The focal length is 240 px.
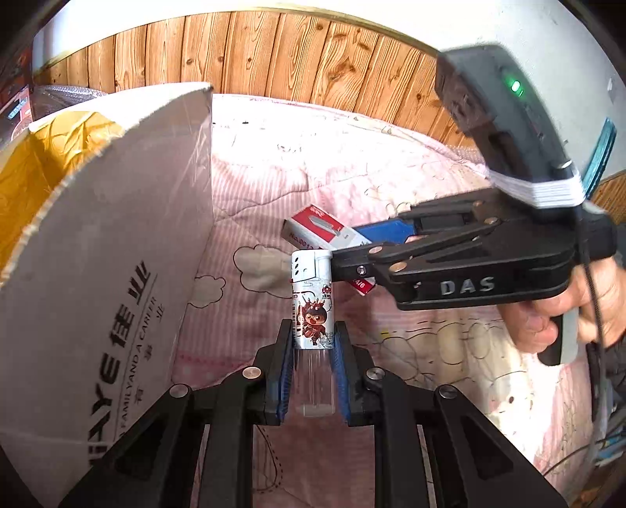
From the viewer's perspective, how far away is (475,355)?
0.169 metres

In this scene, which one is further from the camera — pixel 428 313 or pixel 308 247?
pixel 428 313

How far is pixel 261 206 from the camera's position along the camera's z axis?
22.0 cm

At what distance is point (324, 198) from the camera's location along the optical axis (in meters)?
0.246

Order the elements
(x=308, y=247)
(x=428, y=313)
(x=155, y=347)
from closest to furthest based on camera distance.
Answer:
(x=155, y=347)
(x=308, y=247)
(x=428, y=313)

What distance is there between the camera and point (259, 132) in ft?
1.050

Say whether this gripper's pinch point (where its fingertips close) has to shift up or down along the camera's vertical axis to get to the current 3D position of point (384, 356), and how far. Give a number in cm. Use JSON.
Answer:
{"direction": "down", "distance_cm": 3.1}

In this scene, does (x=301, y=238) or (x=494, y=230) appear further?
(x=301, y=238)

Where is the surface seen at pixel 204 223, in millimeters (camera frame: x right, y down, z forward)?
(-80, -31, 163)

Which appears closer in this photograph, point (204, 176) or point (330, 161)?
point (204, 176)

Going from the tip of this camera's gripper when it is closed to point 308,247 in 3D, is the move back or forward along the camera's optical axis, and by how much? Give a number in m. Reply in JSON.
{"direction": "forward", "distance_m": 0.019}

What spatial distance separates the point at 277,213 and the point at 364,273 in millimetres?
123

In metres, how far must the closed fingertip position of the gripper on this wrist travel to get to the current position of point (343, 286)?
0.064

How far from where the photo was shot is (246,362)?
0.136 m

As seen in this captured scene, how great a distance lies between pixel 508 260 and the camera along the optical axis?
0.060 metres

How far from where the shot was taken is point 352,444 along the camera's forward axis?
4.56 inches

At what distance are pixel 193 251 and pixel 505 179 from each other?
0.600ft

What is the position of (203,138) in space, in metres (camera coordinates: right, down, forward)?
(-0.064, -0.074, 0.117)

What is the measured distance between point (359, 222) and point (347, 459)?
20.5 centimetres

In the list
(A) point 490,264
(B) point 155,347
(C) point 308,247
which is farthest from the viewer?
(C) point 308,247

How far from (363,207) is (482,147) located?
0.165m

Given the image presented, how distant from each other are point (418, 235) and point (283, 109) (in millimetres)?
379

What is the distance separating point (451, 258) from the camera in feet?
0.259

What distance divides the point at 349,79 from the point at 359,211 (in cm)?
32.9

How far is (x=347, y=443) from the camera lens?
0.116m

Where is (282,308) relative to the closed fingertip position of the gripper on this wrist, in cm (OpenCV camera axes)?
(-2.0, -0.5, 3.3)

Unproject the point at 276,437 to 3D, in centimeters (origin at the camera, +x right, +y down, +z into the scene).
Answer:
(-2.1, 9.9, 11.1)
